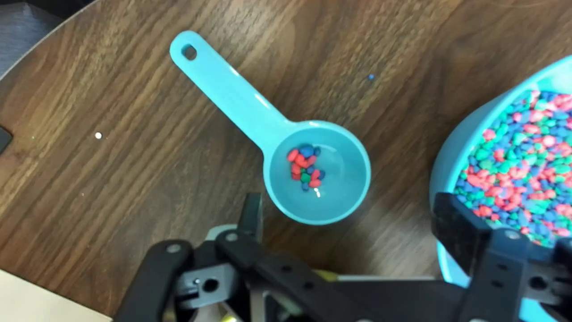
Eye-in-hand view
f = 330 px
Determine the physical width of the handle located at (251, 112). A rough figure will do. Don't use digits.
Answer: two centimetres
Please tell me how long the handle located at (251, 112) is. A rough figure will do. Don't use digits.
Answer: nine centimetres
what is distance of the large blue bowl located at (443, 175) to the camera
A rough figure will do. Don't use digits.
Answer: eighteen centimetres
